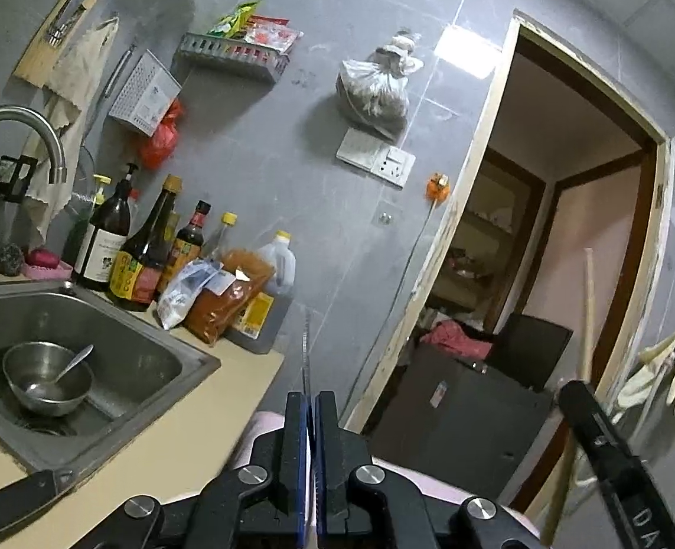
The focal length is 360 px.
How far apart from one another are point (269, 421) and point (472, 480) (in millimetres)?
1155

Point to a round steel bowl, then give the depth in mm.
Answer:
(47, 379), 444 mm

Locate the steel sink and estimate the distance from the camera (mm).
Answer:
(80,325), 527 mm

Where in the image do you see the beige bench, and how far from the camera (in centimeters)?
(162, 444), 29.4 centimeters

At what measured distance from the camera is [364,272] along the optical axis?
822 millimetres

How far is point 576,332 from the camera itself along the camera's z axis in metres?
1.316

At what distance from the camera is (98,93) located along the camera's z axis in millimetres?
535

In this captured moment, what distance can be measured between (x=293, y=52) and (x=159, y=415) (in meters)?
0.879

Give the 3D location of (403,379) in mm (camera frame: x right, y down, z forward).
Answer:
(323, 494, 1668)

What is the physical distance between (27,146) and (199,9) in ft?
1.815

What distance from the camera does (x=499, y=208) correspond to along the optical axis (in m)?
2.174

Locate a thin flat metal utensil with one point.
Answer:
[305,343]

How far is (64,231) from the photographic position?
0.596 metres

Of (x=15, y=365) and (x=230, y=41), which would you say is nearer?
(x=15, y=365)

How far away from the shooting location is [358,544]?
0.207 ft

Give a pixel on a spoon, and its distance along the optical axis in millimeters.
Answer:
(74,364), 486 millimeters

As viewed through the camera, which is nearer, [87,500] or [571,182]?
[87,500]

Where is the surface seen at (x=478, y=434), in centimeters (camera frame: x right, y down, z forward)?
(54.5, 58.5, 119.7)

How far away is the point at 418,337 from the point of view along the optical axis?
203.3cm

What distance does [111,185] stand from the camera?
2.299ft

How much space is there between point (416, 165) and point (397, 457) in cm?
112.1

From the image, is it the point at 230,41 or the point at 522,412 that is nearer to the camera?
the point at 230,41
